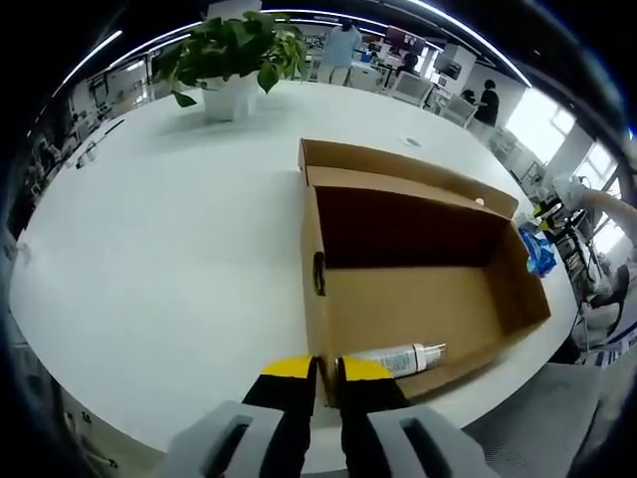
I need to know which of the bottle at pixel column 404, row 357 and the counter at pixel column 169, row 239 is farther from the camera. Use a full sentence.
Answer: Comparing the bottle at pixel column 404, row 357 with the counter at pixel column 169, row 239, the object at greater depth is the counter.
Can you tell how far the shoe box at pixel column 417, row 299 is from the camera in cm? Use a full sentence.
Answer: Looking through the camera, the shoe box at pixel column 417, row 299 is about 22.3 cm away.
Tell me how far into the scene point column 283, row 327 sits, measured from the camera. I need it in cm. Use a full sentence.
Answer: In camera coordinates, point column 283, row 327 has a depth of 18.6 cm.
